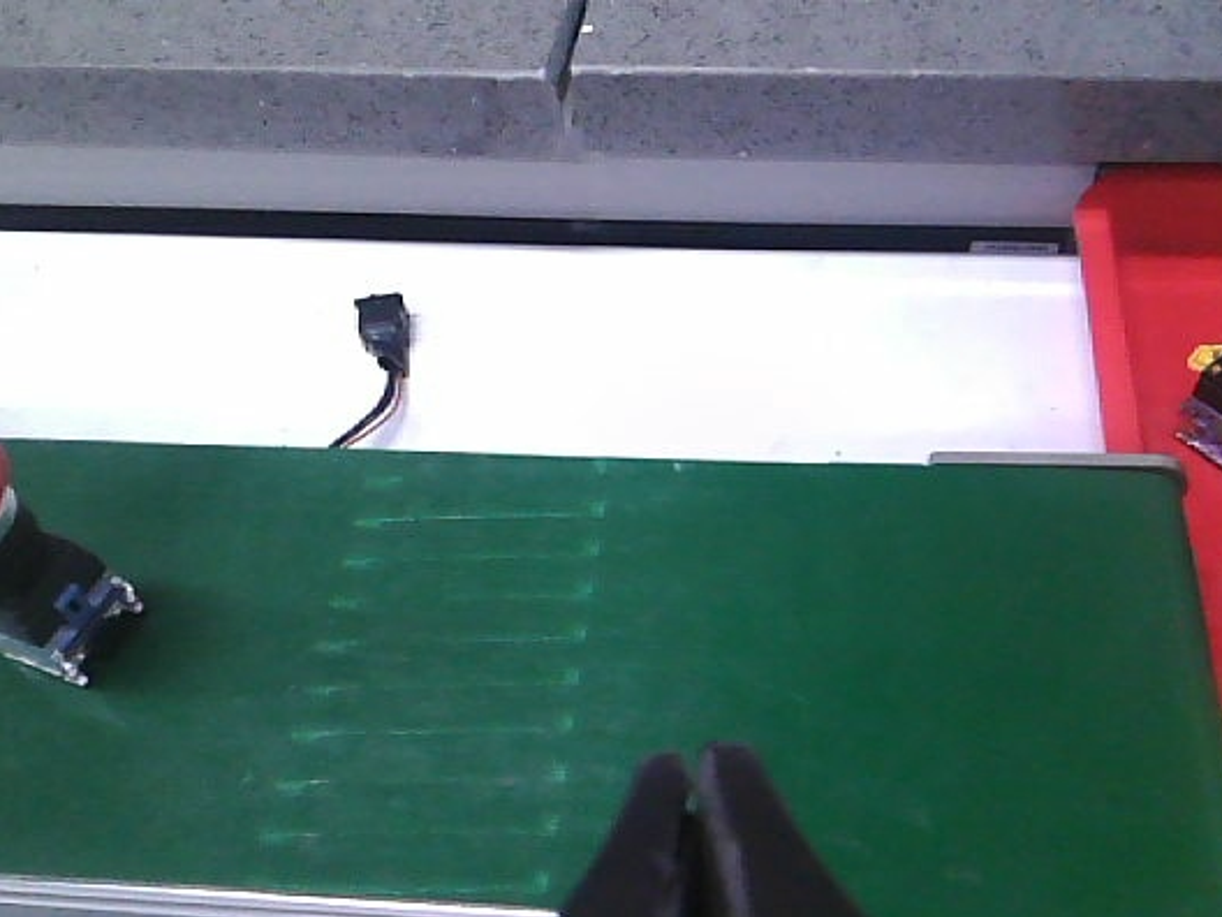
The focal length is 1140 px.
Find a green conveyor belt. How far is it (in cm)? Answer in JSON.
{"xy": [403, 670], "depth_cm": 33.3}
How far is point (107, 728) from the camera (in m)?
0.329
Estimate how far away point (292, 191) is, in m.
0.532
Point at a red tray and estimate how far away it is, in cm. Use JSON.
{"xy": [1169, 237], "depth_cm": 48.9}
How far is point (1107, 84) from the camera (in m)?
0.427
